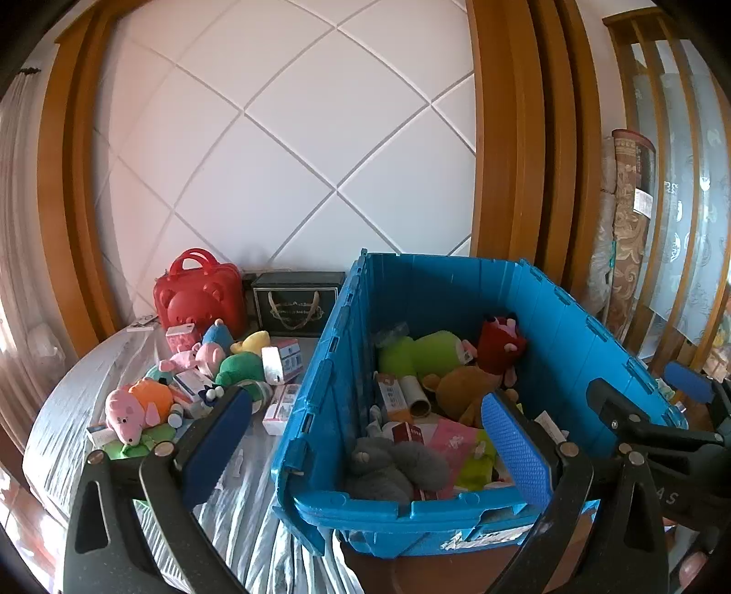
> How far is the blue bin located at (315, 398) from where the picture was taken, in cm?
The depth is 21.7 centimeters.
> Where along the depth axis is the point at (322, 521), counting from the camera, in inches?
The point at (322, 521) sits about 5.7 inches away.
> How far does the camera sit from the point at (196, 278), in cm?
That's 71.1 centimeters.
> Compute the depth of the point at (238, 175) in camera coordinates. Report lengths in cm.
It's 75.6 centimeters away.
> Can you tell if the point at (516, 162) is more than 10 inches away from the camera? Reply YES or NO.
YES.
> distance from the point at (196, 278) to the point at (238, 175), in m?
It's about 0.348 meters.
